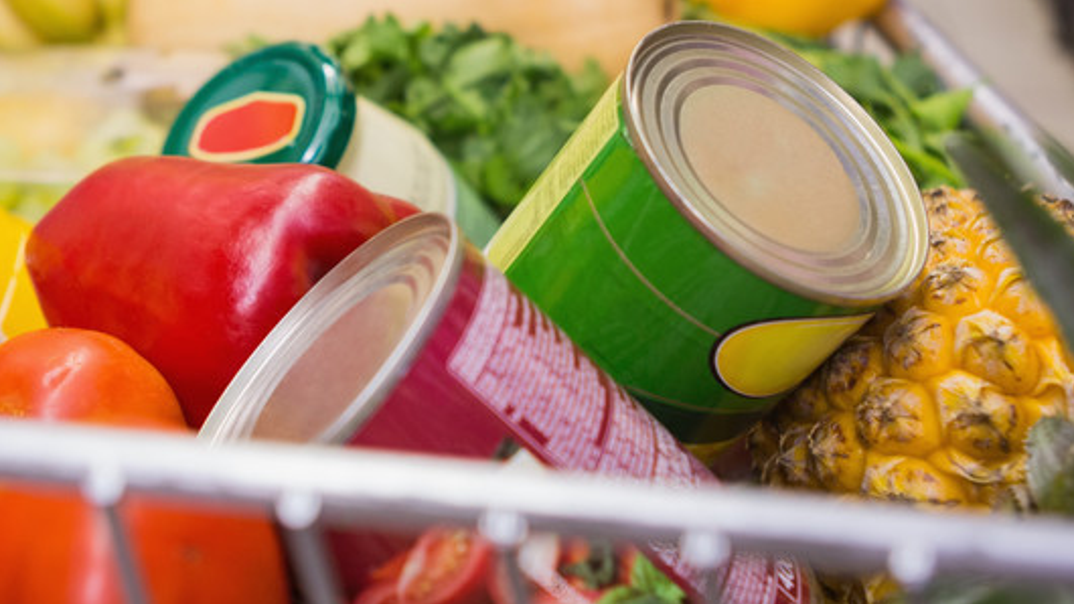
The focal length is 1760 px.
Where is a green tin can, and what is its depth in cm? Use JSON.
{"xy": [714, 228], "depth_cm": 40.3}
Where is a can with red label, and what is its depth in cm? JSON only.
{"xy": [485, 404], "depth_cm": 35.8}
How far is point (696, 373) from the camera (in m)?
0.428
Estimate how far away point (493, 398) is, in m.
0.359
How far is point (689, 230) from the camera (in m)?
0.406
